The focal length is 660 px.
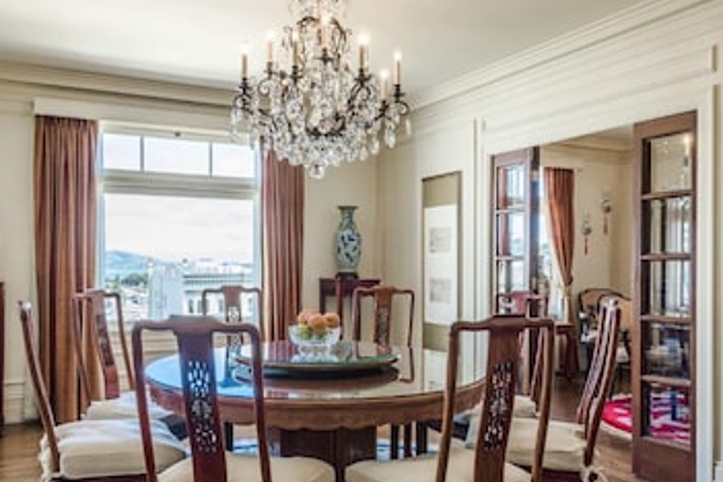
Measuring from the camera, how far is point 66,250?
199 inches

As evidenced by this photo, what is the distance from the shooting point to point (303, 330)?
326cm

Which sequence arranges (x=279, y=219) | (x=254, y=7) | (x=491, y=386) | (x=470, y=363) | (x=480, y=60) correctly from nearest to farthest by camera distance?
1. (x=491, y=386)
2. (x=470, y=363)
3. (x=254, y=7)
4. (x=480, y=60)
5. (x=279, y=219)

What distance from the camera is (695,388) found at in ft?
12.1

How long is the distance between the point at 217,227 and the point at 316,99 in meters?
3.11

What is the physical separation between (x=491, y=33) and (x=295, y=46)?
5.57ft

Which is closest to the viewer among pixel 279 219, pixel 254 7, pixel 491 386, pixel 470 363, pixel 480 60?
pixel 491 386

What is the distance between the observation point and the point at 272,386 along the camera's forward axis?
8.37 ft

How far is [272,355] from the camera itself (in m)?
3.17

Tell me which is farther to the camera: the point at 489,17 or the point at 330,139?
the point at 489,17

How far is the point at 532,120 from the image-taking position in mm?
4827

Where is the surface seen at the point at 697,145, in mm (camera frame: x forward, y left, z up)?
(3683, -1839, 526)

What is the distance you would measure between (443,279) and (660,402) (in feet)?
7.25

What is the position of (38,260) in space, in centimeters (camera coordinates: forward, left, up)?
(500, 251, -15)

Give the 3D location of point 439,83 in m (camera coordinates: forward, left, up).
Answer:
(5.57, -0.65, 1.33)

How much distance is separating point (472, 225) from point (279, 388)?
128 inches

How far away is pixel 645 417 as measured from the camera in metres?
3.98

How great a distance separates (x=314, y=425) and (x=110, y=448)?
2.60ft

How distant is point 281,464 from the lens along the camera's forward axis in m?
2.26

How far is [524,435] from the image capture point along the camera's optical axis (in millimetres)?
2754

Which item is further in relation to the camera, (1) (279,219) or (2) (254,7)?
(1) (279,219)

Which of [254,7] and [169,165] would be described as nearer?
[254,7]

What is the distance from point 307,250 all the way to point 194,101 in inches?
67.3
